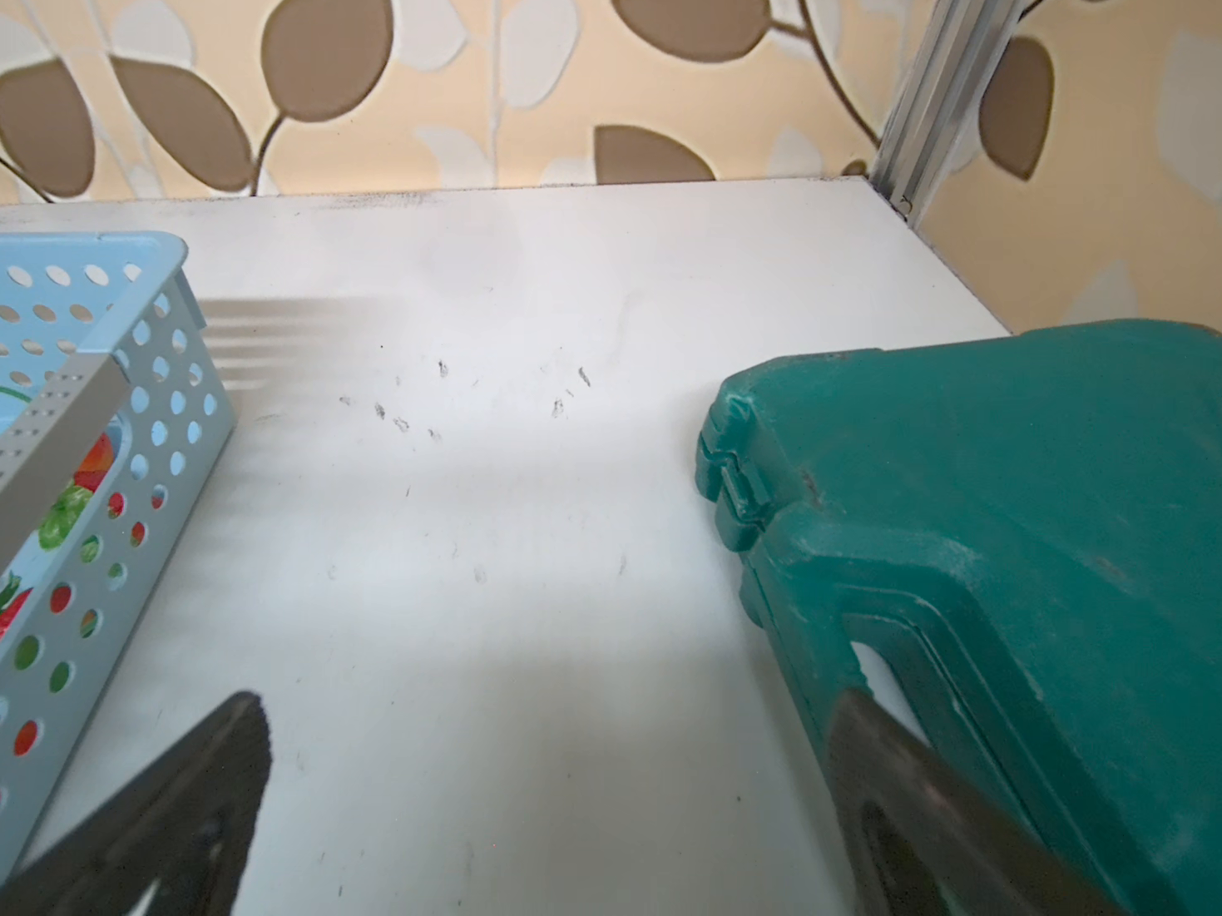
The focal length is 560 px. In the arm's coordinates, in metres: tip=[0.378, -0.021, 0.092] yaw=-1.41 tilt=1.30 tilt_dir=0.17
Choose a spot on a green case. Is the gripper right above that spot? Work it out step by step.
Green case: pixel (1021, 565)
Where the gripper would land: (538, 856)
Error right in the image ~ 0.125 m
Error up in the image ~ 0.047 m
Image right, in the arm's axes = (cos(yaw), sin(yaw)) = (cos(-1.41), sin(-1.41)) = (0.160, -0.987)
Image up, in the arm's axes = (-sin(yaw), cos(yaw)) = (0.987, 0.160)
Move = error right * image right + error up * image up = 0.125 * (0.160, -0.987) + 0.047 * (0.987, 0.160) = (0.066, -0.116) m
Goal = tip + move = (0.378, -0.021) + (0.066, -0.116) = (0.444, -0.137) m
Length of the move = sqrt(0.066**2 + (-0.116)**2) = 0.133 m
Lined up (within 0.02 m)? 0.133 >= 0.02, so no
